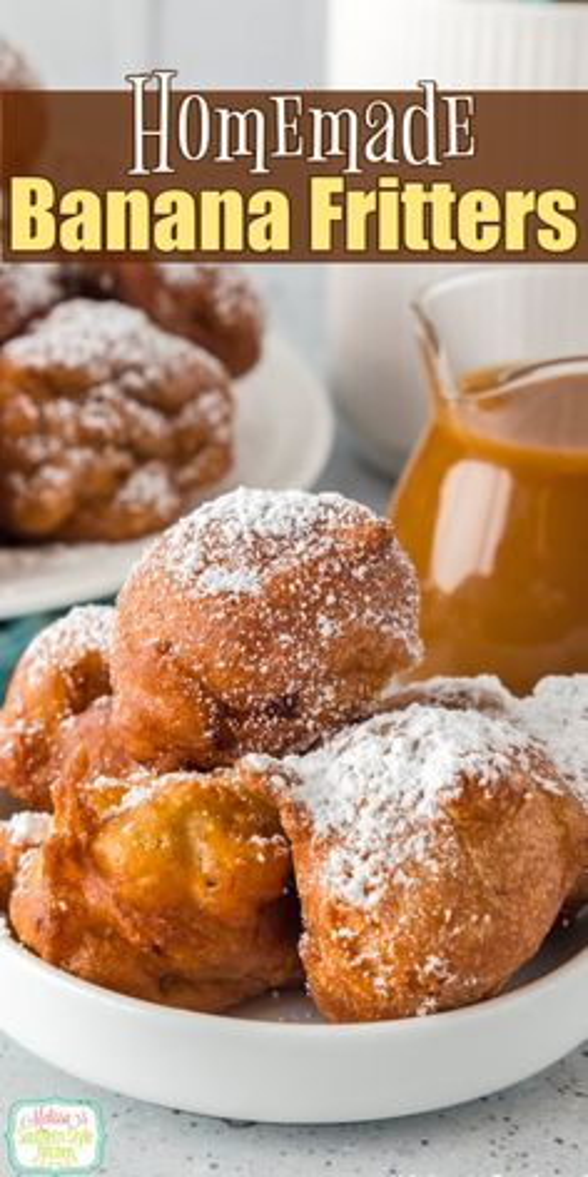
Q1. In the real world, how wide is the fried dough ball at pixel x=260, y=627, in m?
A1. 0.053

